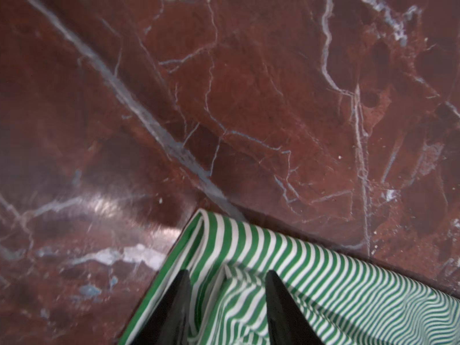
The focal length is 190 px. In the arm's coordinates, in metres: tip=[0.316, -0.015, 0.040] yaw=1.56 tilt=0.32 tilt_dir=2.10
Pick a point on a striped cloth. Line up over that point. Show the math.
Striped cloth: at (362, 304)
Going straight down, the gripper lands at: (219, 256)
Gap right in the picture ≈ 0.134 m
Gap up in the picture ≈ -0.086 m
Picture right, in the arm's axes = (cos(yaw), sin(yaw)) = (cos(1.56), sin(1.56)) = (0.011, 1.000)
Picture up, in the arm's axes = (-sin(yaw), cos(yaw)) = (-1.000, 0.011)
Move = gap right × picture right + gap up × picture up = 0.134 × (0.011, 1.000) + (-0.086) × (-1.000, 0.011) = (0.087, 0.133) m
Target = tip + move = (0.316, -0.015) + (0.087, 0.133) = (0.403, 0.118) m
Length of the move = √(0.087² + 0.133²) = 0.159 m
Lined up before moving (within 0.02 m)? 0.159 ≥ 0.02, so no
